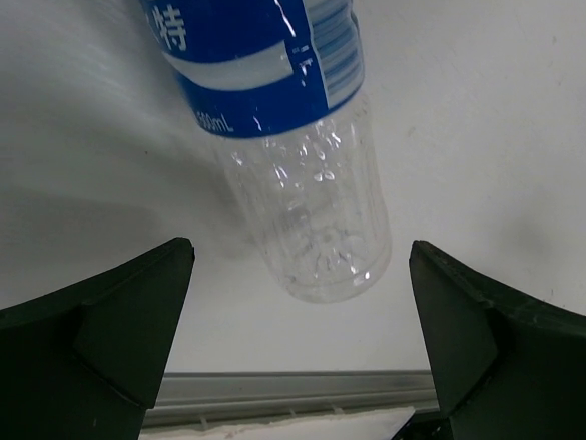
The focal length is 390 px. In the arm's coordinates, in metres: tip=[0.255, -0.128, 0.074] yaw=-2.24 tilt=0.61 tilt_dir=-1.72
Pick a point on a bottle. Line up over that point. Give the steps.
Bottle: pixel (258, 39)
Where the gripper would land: (243, 183)
Offset right in the picture ≈ -0.010 m (measured in the arm's xy plane; from this camera angle, the point appears right of the landing spot)
Offset up in the picture ≈ 0.075 m
Picture right, in the arm's axes = (cos(yaw), sin(yaw)) = (cos(-2.24), sin(-2.24)) = (-0.620, -0.784)
Picture up, in the arm's axes = (-sin(yaw), cos(yaw)) = (0.784, -0.620)
Move = offset right * picture right + offset up * picture up = -0.010 * (-0.620, -0.784) + 0.075 * (0.784, -0.620) = (0.065, -0.039) m
New position = tip + move = (0.255, -0.128) + (0.065, -0.039) = (0.320, -0.167) m
Distance to move = sqrt(0.065^2 + (-0.039)^2) = 0.076 m
Lined up before moving (within 0.02 m)? 0.076 >= 0.02, so no
